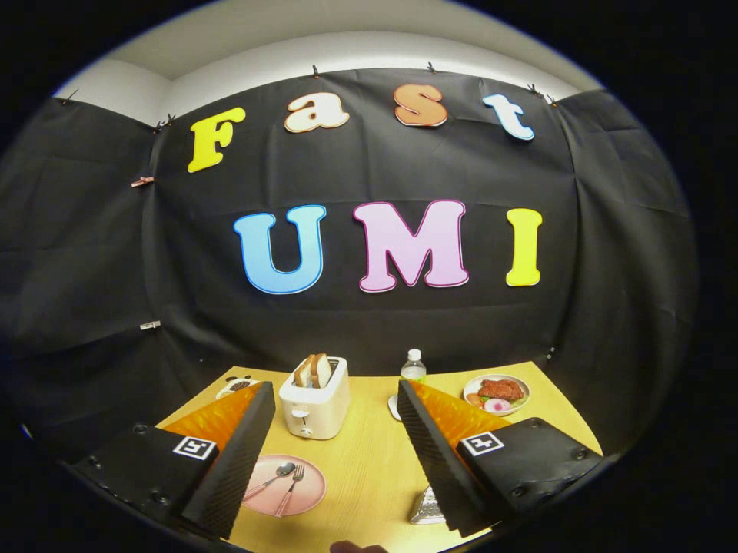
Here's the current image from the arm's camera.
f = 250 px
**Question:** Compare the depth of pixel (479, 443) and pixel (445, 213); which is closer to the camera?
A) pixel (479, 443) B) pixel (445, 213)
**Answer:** A)

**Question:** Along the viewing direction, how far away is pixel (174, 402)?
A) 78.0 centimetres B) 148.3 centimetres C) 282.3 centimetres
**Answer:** A)

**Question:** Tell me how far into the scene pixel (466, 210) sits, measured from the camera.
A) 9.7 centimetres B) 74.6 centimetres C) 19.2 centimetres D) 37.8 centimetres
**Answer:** B)

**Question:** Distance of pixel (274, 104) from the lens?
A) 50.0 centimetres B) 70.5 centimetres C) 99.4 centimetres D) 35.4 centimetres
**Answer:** B)

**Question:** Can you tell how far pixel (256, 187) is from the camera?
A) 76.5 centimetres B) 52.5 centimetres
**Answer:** A)

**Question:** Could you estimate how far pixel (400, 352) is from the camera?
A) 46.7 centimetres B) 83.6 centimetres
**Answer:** B)

